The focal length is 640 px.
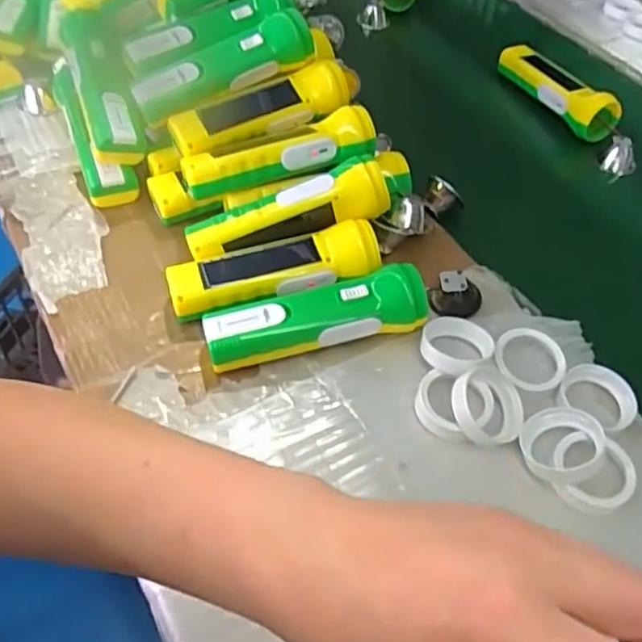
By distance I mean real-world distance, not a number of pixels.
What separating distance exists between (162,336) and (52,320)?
85 mm

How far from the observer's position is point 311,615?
0.210 meters

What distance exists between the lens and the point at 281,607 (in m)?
0.216

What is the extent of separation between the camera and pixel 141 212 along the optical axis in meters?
0.565

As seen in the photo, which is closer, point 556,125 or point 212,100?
point 212,100

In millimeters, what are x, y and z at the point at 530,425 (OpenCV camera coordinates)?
(145, 72, 444)

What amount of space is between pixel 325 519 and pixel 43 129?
542mm

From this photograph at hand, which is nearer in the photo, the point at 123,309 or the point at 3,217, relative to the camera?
the point at 123,309

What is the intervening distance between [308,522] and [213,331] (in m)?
0.237

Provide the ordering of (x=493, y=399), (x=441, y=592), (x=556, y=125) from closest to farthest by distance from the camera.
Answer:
(x=441, y=592), (x=493, y=399), (x=556, y=125)

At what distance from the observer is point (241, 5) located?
0.579 metres

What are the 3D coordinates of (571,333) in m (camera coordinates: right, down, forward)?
(0.203, 0.010, 0.516)

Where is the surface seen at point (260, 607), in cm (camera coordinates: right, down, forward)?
(-2.0, 9.7, 22.4)

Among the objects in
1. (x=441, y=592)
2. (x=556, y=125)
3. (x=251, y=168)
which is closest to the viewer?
(x=441, y=592)

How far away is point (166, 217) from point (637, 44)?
710 millimetres

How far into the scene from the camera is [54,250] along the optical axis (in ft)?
1.768

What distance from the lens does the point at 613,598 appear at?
0.663 feet

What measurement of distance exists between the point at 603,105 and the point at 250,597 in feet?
2.099

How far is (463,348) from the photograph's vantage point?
493 mm

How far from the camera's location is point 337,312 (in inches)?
18.36

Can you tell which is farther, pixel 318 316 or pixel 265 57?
pixel 265 57

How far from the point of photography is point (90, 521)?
0.872ft

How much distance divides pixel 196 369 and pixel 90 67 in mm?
292
